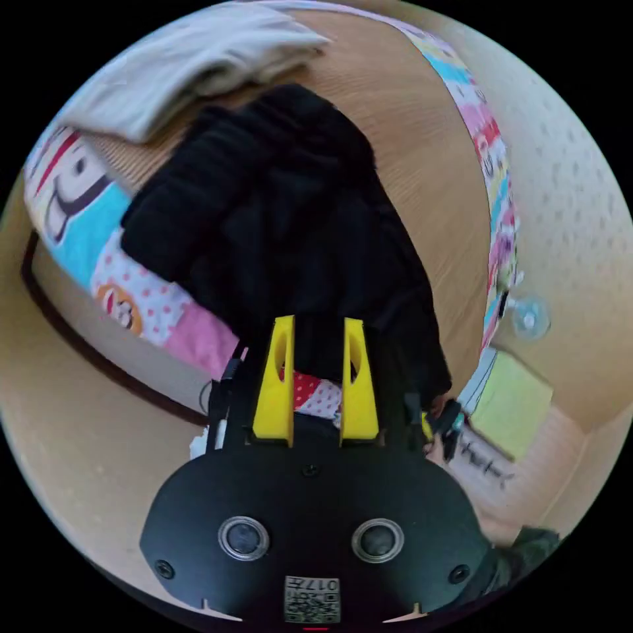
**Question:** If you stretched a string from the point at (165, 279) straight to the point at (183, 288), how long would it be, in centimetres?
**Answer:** About 3.1 cm apart.

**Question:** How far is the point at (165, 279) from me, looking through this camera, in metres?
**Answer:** 0.201 m or so.

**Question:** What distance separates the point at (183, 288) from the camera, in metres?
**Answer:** That's 0.223 m.

